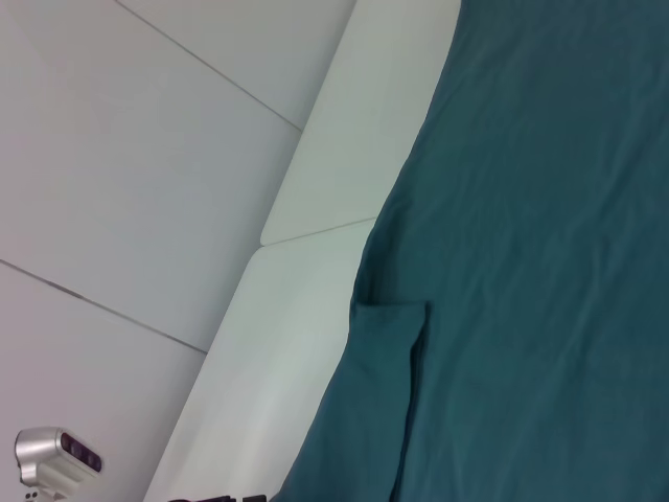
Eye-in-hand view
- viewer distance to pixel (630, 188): 422 mm
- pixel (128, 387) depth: 854 mm
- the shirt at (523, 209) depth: 496 mm
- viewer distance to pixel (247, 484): 629 mm
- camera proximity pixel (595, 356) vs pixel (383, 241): Pixel (595, 356)
